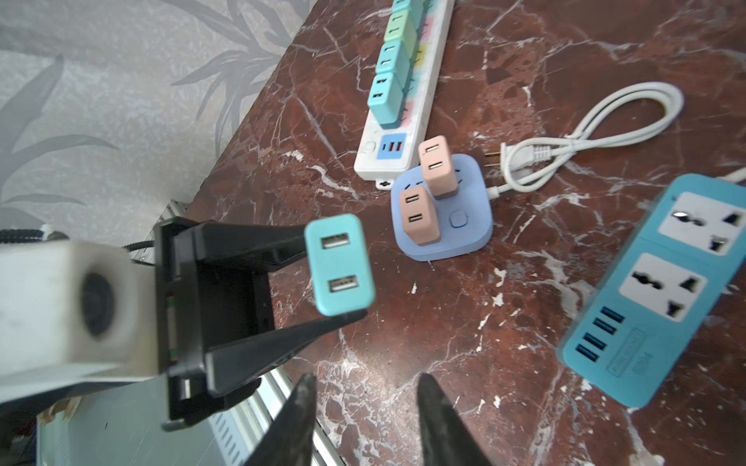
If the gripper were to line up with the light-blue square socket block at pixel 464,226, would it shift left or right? right
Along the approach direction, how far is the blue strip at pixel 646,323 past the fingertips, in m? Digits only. 0.071
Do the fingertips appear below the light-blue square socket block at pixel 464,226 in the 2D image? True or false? true
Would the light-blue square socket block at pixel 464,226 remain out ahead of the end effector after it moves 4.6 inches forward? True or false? true
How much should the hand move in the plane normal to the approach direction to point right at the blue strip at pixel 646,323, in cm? 19.6 right / 4.4 down
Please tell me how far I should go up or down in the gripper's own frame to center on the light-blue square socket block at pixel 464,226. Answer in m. 0.022 down
